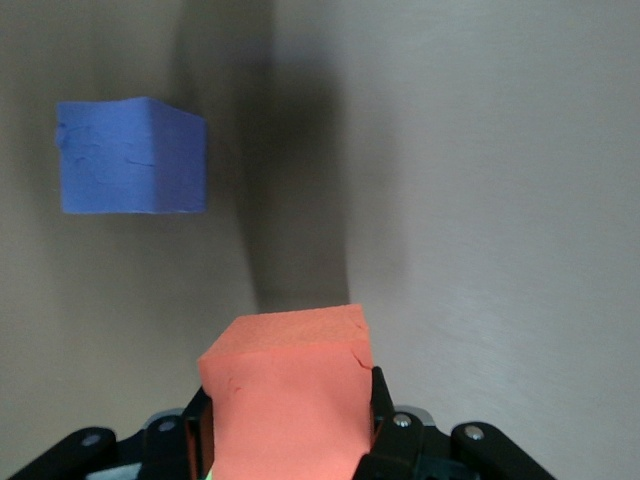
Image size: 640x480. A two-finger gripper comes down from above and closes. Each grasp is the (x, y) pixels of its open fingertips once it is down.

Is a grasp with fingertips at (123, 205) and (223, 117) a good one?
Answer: No

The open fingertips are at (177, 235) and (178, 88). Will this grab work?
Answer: Yes

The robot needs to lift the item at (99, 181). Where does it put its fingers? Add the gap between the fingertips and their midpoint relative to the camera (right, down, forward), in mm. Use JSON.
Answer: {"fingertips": [[116, 227], [175, 96]], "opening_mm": 90, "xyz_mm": [-109, -48, 237]}

